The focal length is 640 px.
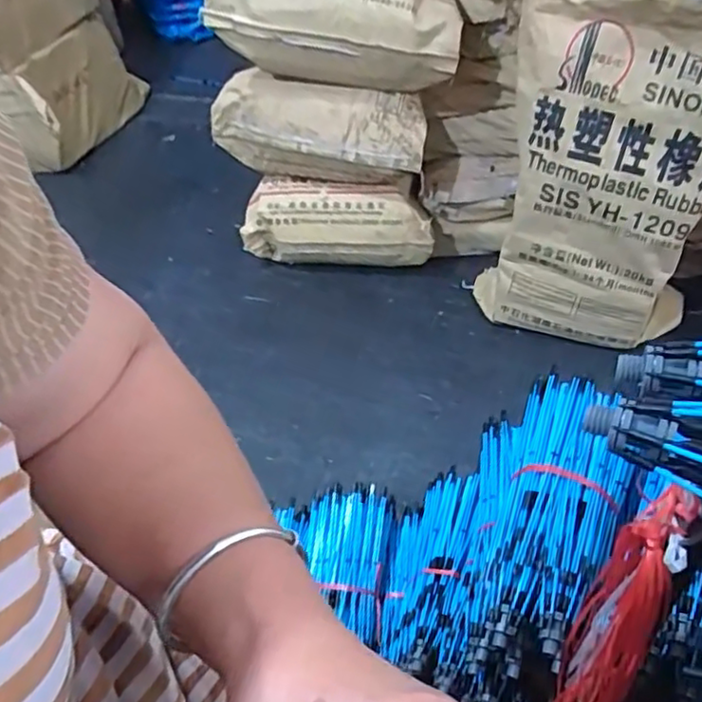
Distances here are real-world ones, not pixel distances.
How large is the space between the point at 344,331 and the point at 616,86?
2.769ft

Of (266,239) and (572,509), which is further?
(266,239)

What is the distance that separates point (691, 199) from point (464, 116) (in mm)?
663

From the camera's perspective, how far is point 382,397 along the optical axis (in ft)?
4.743

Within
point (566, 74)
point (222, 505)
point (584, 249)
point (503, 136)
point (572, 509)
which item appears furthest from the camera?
point (503, 136)

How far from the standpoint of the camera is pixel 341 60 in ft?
4.750

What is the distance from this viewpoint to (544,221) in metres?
1.307

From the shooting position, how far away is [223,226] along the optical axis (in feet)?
6.692

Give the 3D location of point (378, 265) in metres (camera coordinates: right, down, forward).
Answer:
(0.081, -0.232, 1.774)

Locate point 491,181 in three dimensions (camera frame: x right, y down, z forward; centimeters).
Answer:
(37.7, -44.4, 168.5)

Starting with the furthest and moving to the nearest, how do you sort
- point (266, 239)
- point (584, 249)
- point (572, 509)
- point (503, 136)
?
point (266, 239) → point (503, 136) → point (584, 249) → point (572, 509)

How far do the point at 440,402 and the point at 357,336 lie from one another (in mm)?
340

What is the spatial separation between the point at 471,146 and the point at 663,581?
1457 millimetres

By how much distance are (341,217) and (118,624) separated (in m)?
1.465

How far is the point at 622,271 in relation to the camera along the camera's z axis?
129.7cm

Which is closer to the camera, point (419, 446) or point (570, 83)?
point (570, 83)

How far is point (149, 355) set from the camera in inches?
12.41

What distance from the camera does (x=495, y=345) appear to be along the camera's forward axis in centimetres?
156.4

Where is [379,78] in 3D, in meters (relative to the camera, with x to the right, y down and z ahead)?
(0.072, -0.605, 1.470)

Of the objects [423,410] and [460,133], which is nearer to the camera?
[423,410]

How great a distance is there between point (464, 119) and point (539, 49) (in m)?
0.485

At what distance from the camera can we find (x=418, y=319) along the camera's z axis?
1.653 m

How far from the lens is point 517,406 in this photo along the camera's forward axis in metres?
1.328
